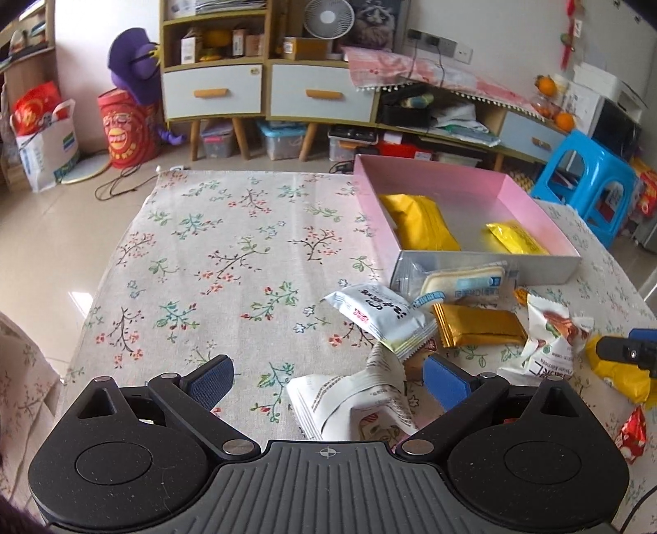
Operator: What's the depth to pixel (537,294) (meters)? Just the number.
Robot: 0.290
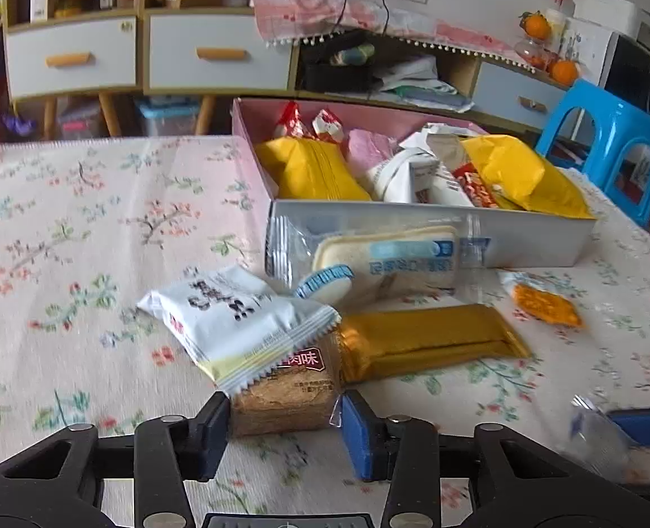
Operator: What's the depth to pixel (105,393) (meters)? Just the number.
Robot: 0.155
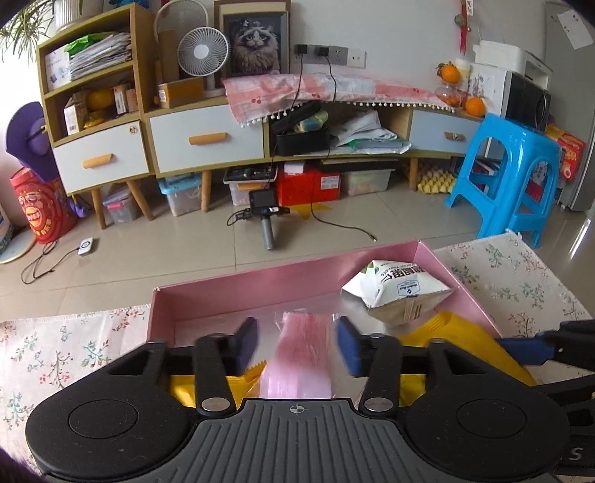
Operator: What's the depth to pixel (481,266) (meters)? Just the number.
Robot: 0.299
